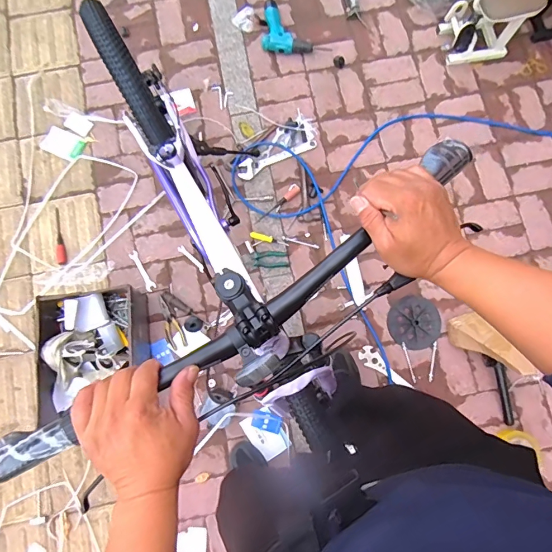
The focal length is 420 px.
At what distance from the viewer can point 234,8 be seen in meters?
1.570

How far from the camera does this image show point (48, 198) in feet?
4.717

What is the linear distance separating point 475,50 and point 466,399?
120.8 centimetres

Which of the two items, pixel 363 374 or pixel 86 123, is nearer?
pixel 363 374

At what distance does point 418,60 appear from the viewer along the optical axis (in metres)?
1.507

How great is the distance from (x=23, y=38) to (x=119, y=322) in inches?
45.63

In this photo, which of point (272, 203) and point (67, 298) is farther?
point (272, 203)

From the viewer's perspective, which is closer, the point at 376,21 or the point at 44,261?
the point at 44,261

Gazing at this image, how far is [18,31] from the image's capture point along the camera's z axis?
157.8 cm

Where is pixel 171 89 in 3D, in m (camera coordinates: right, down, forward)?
(-0.381, -0.680, 1.522)

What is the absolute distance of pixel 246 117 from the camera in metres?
1.485

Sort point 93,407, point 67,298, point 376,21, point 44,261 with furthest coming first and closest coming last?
point 376,21
point 44,261
point 67,298
point 93,407

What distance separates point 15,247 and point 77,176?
31.2 centimetres

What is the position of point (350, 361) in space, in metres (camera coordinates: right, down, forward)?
(0.230, 0.262, 1.289)

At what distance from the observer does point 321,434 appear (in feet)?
2.452

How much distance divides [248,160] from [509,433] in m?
1.195

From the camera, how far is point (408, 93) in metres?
1.481

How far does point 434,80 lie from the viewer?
4.907ft

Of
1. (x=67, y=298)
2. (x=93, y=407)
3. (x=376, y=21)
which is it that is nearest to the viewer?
(x=93, y=407)

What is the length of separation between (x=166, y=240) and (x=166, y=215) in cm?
8.3

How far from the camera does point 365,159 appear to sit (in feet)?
4.692

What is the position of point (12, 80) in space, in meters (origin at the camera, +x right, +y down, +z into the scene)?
(-0.963, -0.714, 1.527)

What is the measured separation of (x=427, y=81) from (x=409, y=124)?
7.22 inches
